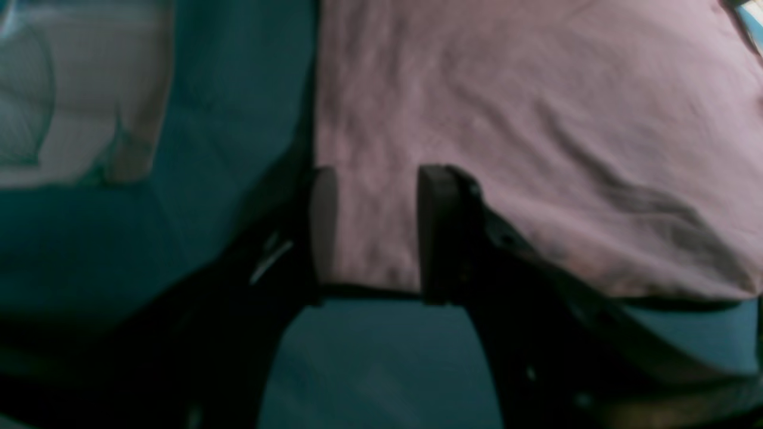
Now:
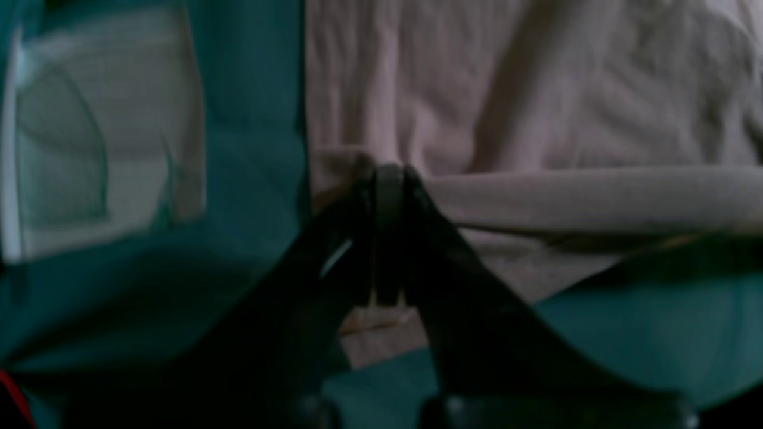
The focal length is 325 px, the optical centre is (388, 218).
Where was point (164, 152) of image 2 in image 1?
[117, 117]
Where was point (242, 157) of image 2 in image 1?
[198, 136]
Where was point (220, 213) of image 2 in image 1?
[163, 183]
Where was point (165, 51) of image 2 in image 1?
[143, 30]
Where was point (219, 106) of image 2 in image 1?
[186, 88]
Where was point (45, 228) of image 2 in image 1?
out of view
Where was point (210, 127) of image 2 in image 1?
[172, 103]
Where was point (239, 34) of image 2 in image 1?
[221, 34]
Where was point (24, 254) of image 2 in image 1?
out of view
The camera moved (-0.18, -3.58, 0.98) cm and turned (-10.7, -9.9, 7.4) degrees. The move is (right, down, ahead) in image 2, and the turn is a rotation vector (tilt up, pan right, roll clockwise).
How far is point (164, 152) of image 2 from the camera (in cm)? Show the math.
In image 1: (117, 117)
Lens distortion: small
Corrected for the turn = (117, 117) rotated by (10.7, 9.9, -7.4) degrees = (174, 94)
Shift in y = 94 − 152 = -58 px
Pixels from centre = 94 − 218 = -124 px
Depth = (focal length × move down − pixels from centre × move ahead) ÷ shift = (325 × (-3.58) − (-124) × 0.98) ÷ (-58) = (-1163.5 − (-121.52)) ÷ (-58) = -1041.98 ÷ (-58) = 18.0 cm
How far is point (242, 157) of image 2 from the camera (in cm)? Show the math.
In image 1: (198, 136)
Lens distortion: small
Corrected for the turn = (198, 136) rotated by (10.7, 9.9, -7.4) degrees = (246, 99)
Shift in y = 99 − 157 = -58 px
Pixels from centre = 99 − 218 = -119 px
Depth = (focal length × move down − pixels from centre × move ahead) ÷ shift = (325 × (-3.58) − (-119) × 0.98) ÷ (-58) = (-1163.5 − (-116.62)) ÷ (-58) = -1046.88 ÷ (-58) = 18.0 cm
